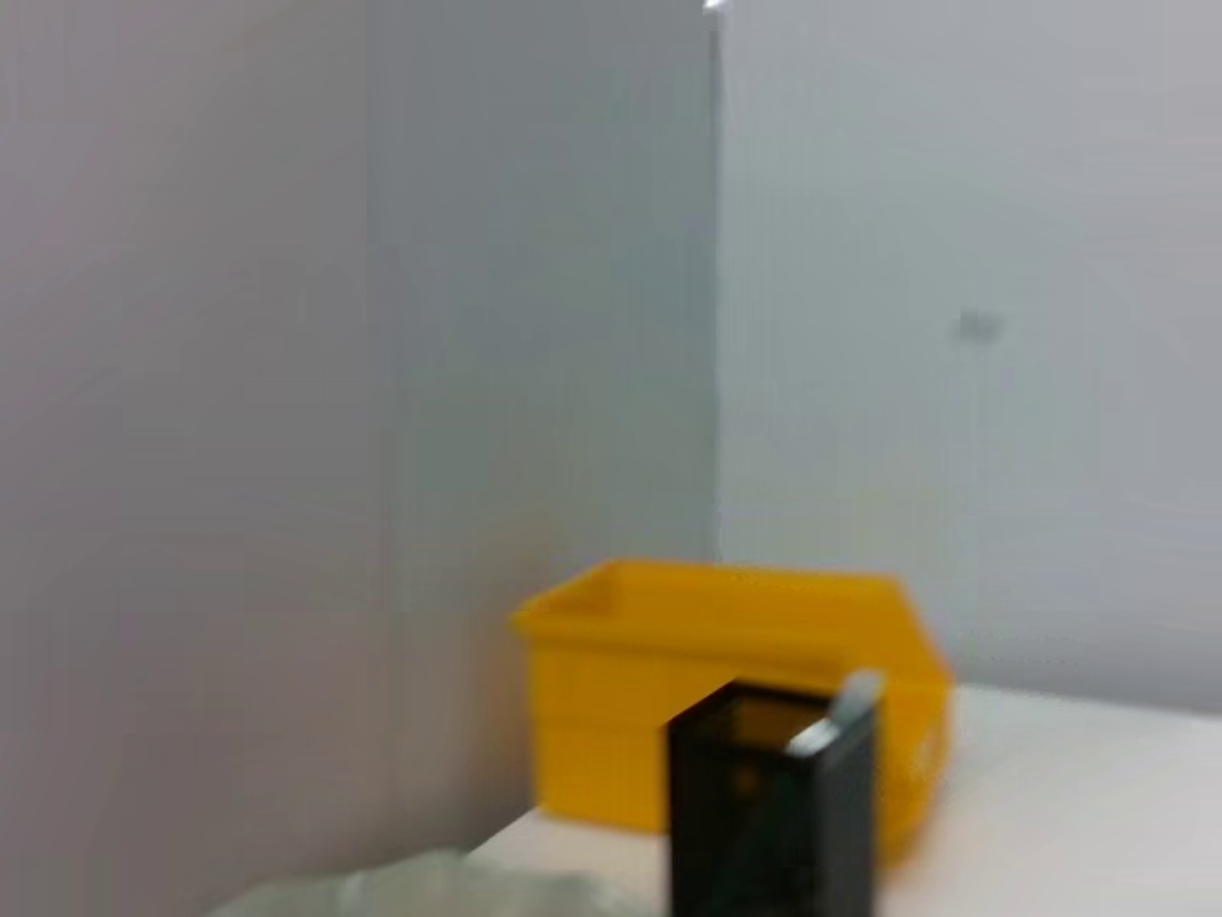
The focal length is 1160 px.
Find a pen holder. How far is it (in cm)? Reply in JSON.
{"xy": [764, 812], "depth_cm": 46.7}
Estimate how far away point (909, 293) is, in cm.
87.8
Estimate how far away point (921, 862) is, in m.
0.596
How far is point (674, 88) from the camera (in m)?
0.853
